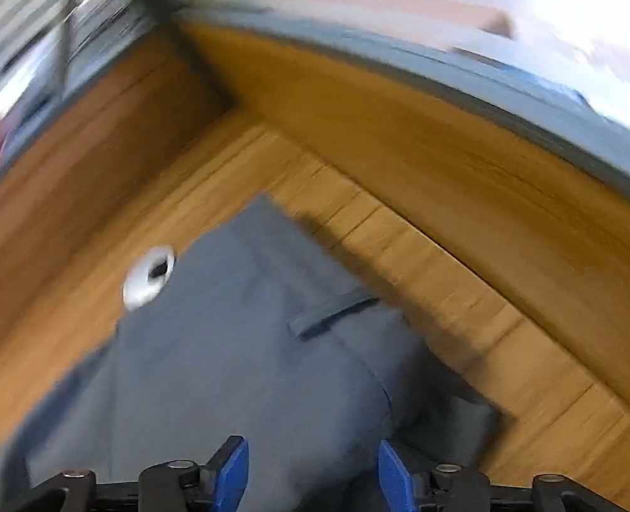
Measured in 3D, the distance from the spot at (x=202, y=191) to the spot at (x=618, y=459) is 0.344m.
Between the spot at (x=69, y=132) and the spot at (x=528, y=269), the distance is 0.446m.
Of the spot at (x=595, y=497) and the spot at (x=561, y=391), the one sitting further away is the spot at (x=561, y=391).
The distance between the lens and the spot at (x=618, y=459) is 0.149m.
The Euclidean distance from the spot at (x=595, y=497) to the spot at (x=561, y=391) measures 0.118m.
